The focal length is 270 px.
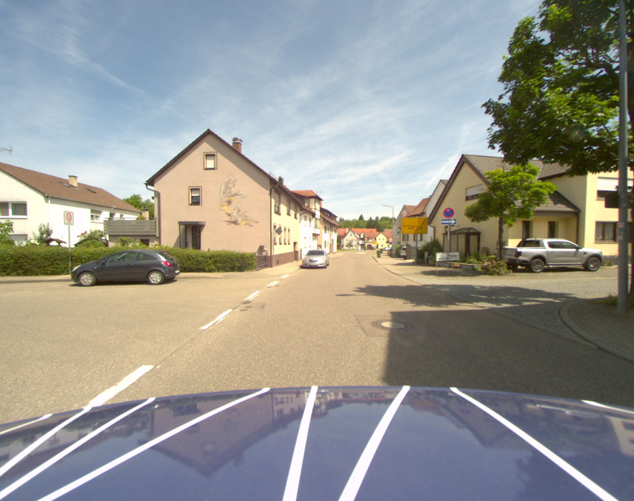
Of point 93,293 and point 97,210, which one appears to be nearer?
point 93,293

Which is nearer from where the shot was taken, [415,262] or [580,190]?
[580,190]

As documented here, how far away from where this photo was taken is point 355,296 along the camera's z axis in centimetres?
815

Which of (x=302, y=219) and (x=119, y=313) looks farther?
(x=302, y=219)

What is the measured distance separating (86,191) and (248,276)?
26.3 metres

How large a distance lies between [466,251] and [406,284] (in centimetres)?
1038

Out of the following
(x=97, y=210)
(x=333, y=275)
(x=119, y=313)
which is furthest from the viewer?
(x=97, y=210)

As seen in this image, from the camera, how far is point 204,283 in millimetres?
12472

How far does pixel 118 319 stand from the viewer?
6.50m

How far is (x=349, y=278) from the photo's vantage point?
13.1 m

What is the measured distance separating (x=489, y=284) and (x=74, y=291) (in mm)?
16493

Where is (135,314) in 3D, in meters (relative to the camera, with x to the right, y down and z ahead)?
(-4.65, 1.63, 6.90)

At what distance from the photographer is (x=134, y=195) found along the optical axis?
179 ft

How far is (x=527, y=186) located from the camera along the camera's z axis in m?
13.3

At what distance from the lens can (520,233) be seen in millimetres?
17231

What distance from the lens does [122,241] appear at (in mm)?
16430

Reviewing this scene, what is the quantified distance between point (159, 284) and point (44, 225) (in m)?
19.0

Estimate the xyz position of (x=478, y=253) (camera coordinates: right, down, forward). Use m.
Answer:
(10.61, 0.18, 17.96)

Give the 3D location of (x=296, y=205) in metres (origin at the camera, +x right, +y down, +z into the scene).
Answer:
(-2.22, -4.81, 28.83)

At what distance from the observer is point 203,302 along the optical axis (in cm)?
832

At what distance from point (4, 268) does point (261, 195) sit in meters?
13.3

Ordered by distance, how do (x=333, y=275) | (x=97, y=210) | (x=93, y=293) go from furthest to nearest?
(x=97, y=210) > (x=333, y=275) > (x=93, y=293)

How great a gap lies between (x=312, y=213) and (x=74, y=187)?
2653 cm
